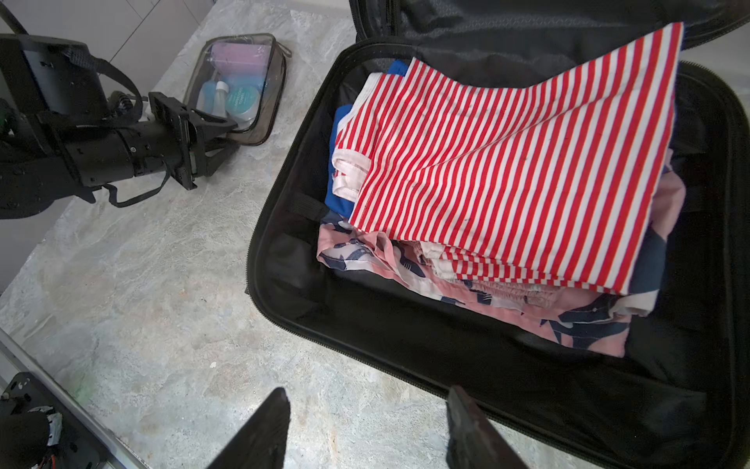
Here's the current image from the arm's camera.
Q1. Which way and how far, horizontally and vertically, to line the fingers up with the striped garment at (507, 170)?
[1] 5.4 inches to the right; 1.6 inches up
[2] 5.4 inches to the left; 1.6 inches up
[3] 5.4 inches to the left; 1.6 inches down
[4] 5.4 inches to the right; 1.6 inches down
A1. [1]

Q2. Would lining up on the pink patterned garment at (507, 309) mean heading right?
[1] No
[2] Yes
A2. [2]

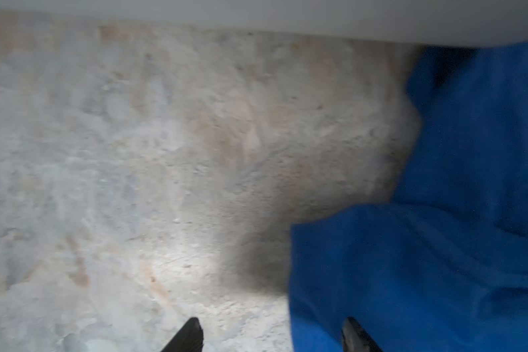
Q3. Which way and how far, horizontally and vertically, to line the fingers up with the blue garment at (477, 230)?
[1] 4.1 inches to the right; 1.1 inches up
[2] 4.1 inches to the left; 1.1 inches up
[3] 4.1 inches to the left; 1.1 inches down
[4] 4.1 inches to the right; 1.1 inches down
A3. [1]

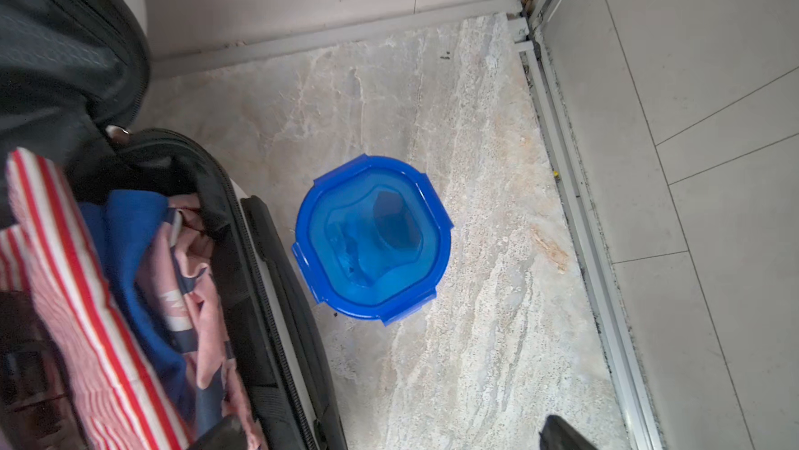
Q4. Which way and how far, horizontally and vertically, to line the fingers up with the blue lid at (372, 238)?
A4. 0.2 inches to the left; 0.4 inches up

